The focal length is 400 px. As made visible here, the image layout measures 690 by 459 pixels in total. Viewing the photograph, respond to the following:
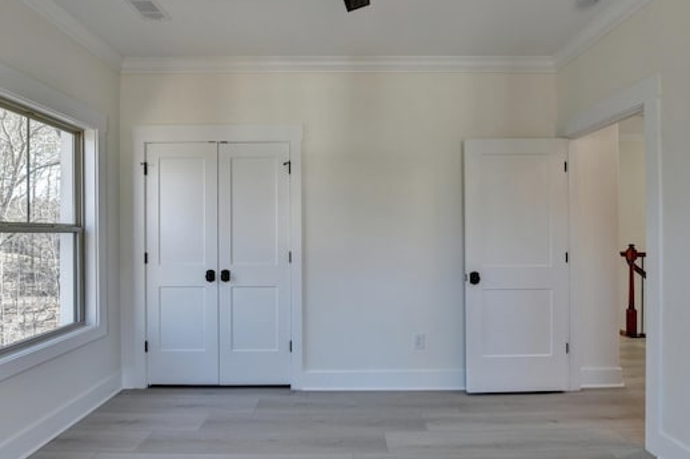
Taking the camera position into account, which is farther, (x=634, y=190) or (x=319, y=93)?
(x=634, y=190)

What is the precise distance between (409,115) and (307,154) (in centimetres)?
90

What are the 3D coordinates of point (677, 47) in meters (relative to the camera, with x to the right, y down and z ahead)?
(1.75, -0.96, 2.22)

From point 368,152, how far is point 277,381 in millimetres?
2024

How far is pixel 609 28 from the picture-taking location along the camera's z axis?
2732mm

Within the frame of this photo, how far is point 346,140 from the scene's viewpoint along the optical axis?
10.7 feet

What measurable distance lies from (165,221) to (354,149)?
5.45 feet

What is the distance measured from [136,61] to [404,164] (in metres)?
2.34

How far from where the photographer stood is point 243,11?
2539mm

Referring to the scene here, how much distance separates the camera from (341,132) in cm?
327

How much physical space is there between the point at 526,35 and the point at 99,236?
3471 mm

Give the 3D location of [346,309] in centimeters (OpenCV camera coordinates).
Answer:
(1, 66, 328)

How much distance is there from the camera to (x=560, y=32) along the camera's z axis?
294 cm

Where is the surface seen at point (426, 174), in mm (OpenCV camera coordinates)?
(661, -446, 3308)

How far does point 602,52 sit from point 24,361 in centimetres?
411

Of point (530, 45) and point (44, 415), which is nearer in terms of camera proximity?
point (44, 415)

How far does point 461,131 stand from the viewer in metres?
3.33

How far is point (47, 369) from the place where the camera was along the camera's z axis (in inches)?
92.3

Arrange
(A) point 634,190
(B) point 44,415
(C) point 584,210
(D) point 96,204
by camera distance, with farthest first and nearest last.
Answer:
(A) point 634,190, (C) point 584,210, (D) point 96,204, (B) point 44,415

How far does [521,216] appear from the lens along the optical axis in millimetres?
3254

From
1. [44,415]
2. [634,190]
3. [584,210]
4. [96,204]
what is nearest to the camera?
[44,415]

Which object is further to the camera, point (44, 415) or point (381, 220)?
point (381, 220)

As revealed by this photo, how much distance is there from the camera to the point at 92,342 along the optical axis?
111 inches
